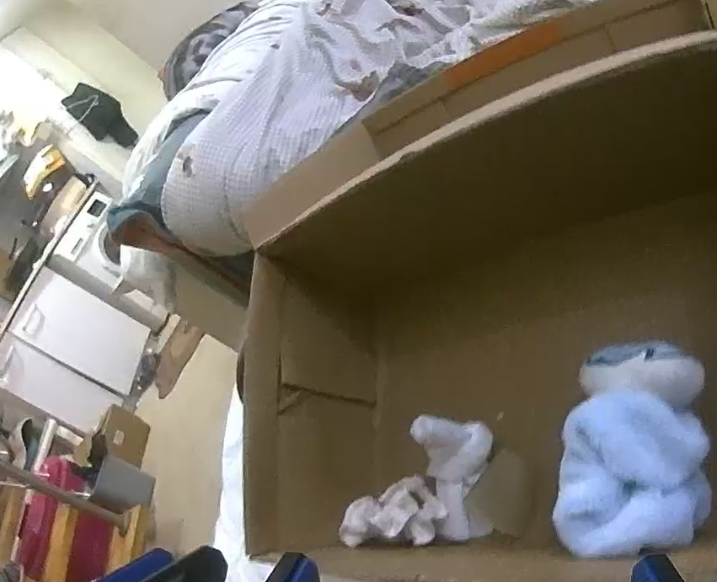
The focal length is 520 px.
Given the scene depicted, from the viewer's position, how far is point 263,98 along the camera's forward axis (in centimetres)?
64.8

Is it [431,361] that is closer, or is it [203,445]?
[431,361]

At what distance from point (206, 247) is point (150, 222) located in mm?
83

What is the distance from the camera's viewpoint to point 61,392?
2291 millimetres

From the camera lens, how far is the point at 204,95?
2.540 feet

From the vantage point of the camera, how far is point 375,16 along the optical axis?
795 millimetres

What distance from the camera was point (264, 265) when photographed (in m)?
0.320

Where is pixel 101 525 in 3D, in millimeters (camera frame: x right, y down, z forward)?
(-903, 692, 1460)

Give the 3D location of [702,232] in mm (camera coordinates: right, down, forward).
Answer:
(169, -39, 222)

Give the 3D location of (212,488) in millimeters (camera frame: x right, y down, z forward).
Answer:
(-474, 575, 1488)

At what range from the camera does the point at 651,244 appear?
24.1cm

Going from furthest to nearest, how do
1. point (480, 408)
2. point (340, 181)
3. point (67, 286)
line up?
point (67, 286)
point (340, 181)
point (480, 408)

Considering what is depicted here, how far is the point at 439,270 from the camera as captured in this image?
13.49 inches

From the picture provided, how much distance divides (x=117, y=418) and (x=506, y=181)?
2.233 meters

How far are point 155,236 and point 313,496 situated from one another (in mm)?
461

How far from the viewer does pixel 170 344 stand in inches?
103.22

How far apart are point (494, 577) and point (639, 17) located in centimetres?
35.4

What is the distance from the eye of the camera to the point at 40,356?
227.9 cm

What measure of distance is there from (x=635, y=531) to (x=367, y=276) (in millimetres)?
242

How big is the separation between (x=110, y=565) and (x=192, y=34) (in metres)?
1.520

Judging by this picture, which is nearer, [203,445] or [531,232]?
[531,232]

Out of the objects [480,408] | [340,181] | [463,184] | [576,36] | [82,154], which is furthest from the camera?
[82,154]
